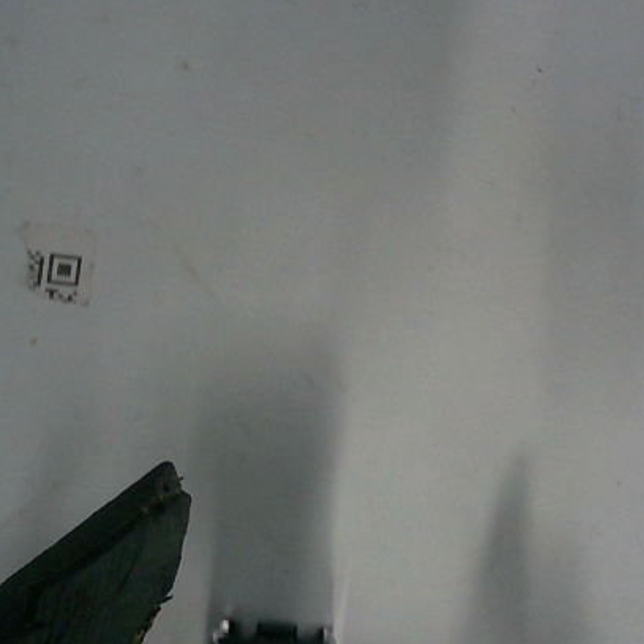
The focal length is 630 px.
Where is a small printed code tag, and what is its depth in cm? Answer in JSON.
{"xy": [59, 251], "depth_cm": 16.1}
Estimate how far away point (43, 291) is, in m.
0.16
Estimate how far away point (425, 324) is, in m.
0.17
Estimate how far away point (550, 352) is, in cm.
17.5
